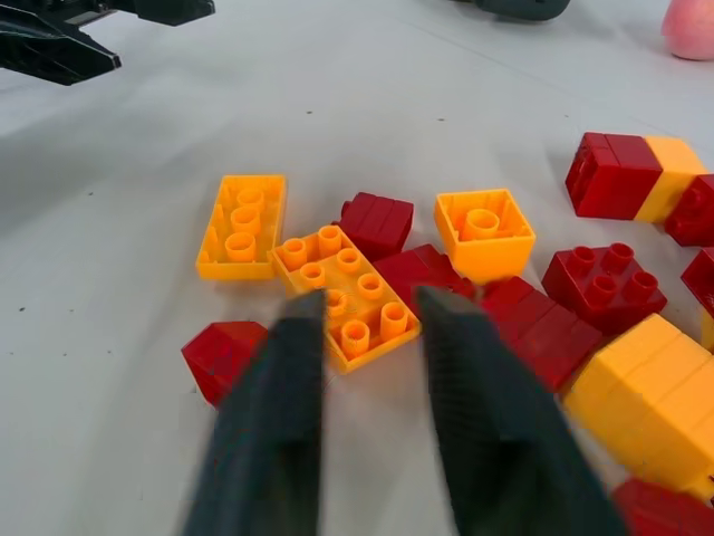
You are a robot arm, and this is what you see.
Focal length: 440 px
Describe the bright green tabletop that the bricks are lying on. The surface is whitish-grey, not green.
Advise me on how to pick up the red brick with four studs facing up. Grip it by two opposite sides.
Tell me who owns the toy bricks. Can't tell from the photo.
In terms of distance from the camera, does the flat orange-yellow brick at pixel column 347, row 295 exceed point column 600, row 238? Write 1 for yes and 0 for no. 0
